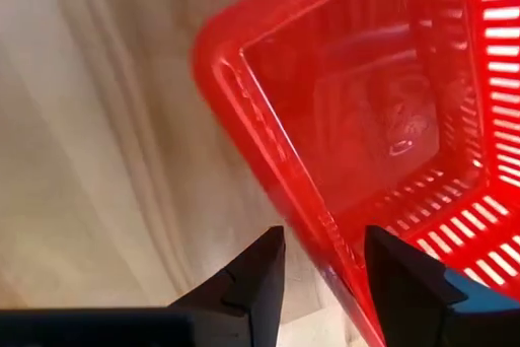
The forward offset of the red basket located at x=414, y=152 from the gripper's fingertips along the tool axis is five centimetres.
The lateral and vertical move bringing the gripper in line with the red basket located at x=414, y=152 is four centimetres right and two centimetres up.
